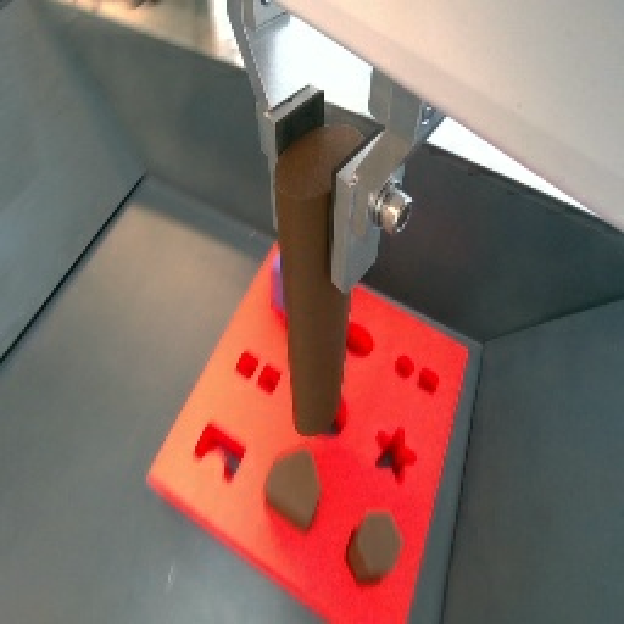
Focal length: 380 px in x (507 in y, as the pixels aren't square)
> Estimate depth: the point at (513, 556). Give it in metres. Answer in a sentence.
From the viewpoint of this photo, the point at (513, 556) is 0.318 m away.
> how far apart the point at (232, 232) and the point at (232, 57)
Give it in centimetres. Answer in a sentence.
The distance of the point at (232, 232) from the point at (232, 57) is about 16.1 cm.
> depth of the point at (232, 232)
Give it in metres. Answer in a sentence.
Along the camera's viewing axis, the point at (232, 232) is 0.510 m out.
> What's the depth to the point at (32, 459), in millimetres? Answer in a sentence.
From where the picture was taken, the point at (32, 459) is about 377 mm away.
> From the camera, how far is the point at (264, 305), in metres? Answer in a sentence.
The point at (264, 305) is at a depth of 0.406 m.
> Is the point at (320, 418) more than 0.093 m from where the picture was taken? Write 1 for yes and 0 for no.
1
